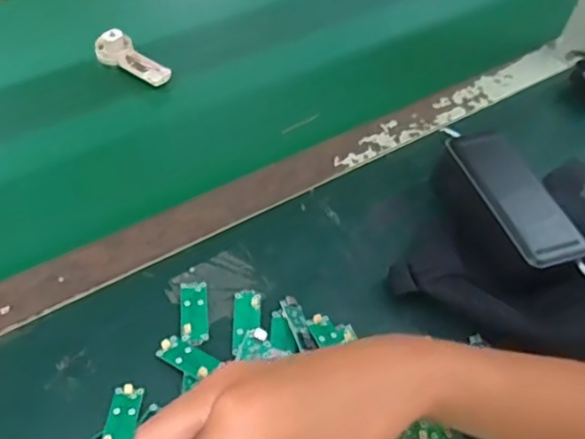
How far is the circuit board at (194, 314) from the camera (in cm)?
43.7
